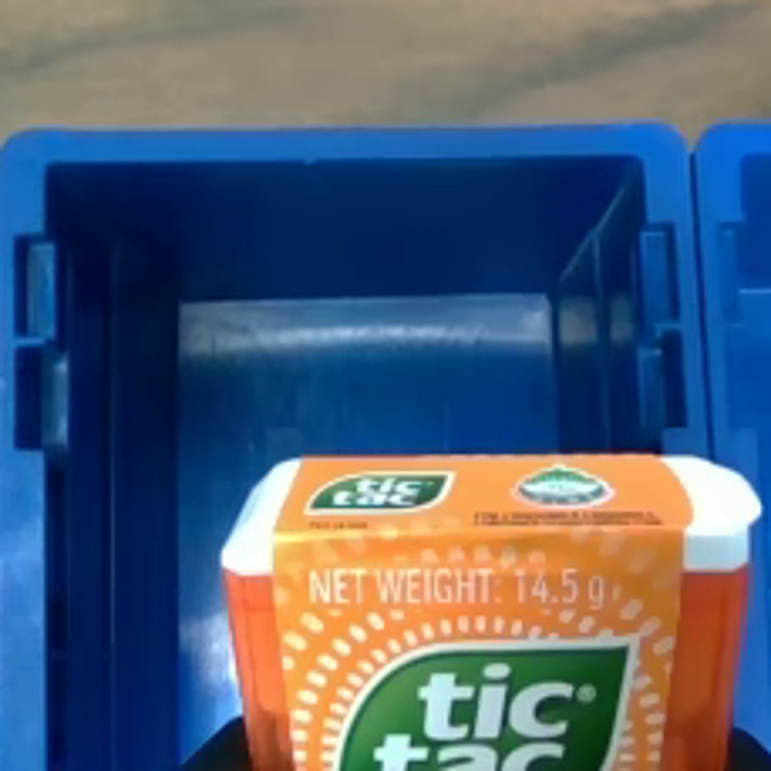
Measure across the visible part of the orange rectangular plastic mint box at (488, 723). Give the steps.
Physical span ≈ 3.5 cm
Edge pixels: (250, 723), (728, 723)
Span in the image = 728 - 250 = 478 px
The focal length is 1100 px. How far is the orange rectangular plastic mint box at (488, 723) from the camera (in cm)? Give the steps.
Depth = focal length * physical span / span in the image = 1100 * 3.5 / 478 = 8.1 cm
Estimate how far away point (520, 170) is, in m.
0.161
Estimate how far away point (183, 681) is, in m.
0.214
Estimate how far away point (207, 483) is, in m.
0.221
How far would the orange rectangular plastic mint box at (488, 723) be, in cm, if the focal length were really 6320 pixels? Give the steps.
Depth = focal length * physical span / span in the image = 6320 * 3.5 / 478 = 46.3 cm
